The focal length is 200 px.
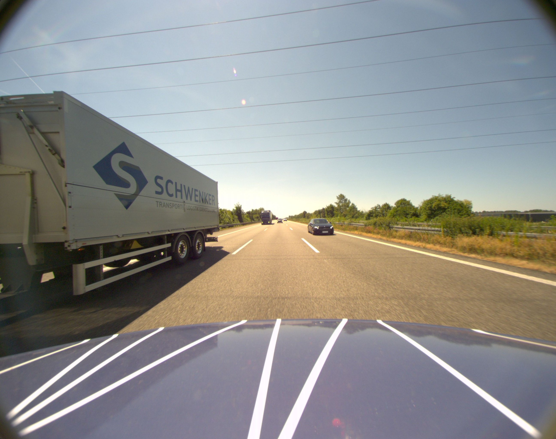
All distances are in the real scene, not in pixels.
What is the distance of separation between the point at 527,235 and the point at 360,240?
24.4 ft

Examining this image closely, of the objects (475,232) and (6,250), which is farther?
(475,232)

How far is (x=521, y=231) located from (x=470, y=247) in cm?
141

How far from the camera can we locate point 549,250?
5.59 m

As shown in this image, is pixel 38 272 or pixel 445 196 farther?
pixel 445 196

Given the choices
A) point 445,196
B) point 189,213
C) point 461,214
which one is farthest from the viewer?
point 445,196

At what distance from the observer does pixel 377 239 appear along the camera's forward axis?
13.2 metres

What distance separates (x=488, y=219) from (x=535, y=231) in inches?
77.0

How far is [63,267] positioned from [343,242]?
11975 millimetres

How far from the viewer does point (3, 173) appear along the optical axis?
2282 mm

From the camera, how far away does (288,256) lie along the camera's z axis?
8421mm

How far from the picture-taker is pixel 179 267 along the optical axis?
6434 mm

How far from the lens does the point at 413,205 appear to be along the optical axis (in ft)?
162

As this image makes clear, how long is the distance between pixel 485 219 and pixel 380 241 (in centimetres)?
489

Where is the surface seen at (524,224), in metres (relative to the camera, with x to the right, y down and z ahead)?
(9.11, 0.12, 7.25)

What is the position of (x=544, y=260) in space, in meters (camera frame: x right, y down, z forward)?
(8.05, 1.19, 5.93)

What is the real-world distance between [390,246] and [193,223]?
9634mm

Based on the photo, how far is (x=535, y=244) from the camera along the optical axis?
6011 mm

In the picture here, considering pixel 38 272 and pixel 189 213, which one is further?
pixel 189 213

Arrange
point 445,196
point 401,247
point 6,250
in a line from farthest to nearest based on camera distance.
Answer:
point 445,196
point 401,247
point 6,250

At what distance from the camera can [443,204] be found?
3585 cm

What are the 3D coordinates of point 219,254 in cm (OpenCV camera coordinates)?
(-288, 160, 940)

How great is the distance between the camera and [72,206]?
3.19 meters
